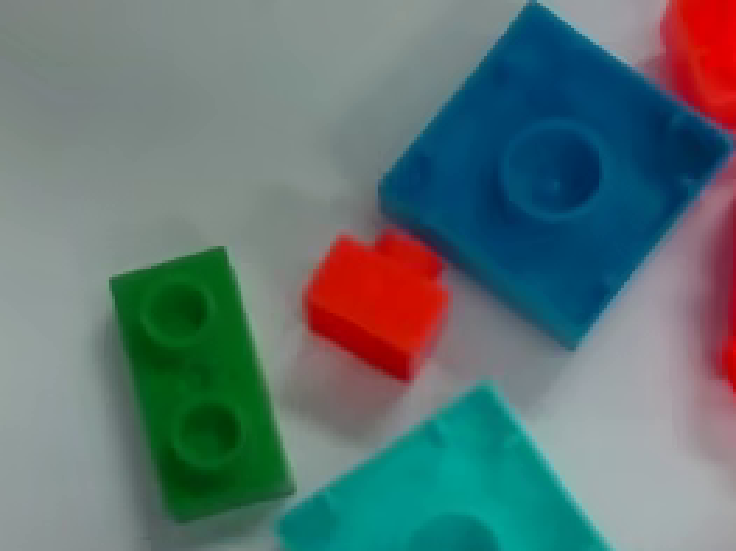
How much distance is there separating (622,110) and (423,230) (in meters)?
0.029

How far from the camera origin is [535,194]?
0.215 m

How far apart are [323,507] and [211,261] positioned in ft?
0.112

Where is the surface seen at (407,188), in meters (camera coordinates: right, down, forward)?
(0.005, -0.011, 0.213)

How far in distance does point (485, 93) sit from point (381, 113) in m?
0.016

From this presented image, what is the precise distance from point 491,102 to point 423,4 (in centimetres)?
2.1

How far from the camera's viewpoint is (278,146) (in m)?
0.225

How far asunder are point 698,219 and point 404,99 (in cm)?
4.1

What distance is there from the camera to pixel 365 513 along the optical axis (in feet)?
0.666

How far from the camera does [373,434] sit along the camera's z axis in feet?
0.702

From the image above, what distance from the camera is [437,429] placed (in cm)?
20.5

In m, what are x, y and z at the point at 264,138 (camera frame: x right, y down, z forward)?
(-0.014, -0.018, 0.225)

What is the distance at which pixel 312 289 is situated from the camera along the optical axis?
20.5 cm

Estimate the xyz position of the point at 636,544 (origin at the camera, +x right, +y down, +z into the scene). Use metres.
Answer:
(0.032, 0.033, 0.210)

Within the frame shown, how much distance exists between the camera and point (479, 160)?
215mm

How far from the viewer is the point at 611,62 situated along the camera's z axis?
0.705ft

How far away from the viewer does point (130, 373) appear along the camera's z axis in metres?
0.216

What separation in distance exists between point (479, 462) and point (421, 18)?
0.062 metres
